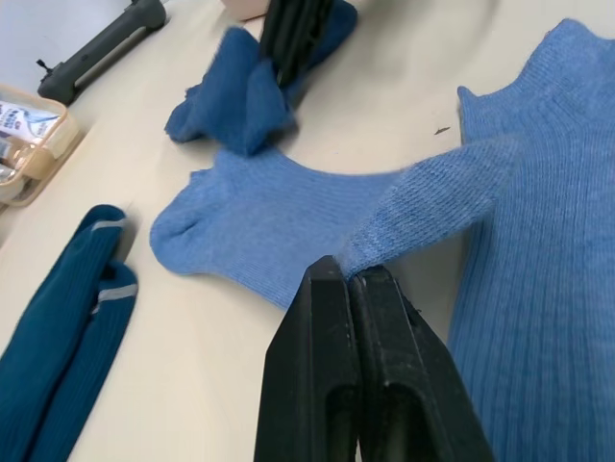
camera-to-spot at (479, 87) distance ... 18.4 centimetres
farther-by the spot at (44, 87) vs the spot at (577, 26) ... 35.7 centimetres
range the spot at (40, 218) to the spot at (340, 27) ... 32.3 centimetres
camera proximity the spot at (323, 278) vs the spot at (40, 218) ... the spot at (323, 278)
distant one of the spot at (332, 332), the spot at (340, 27) ... the spot at (340, 27)
dist the spot at (323, 278) to the spot at (332, 332) ... 1.3 centimetres
distance from the spot at (479, 87) to the spot at (577, 26) ... 4.3 centimetres
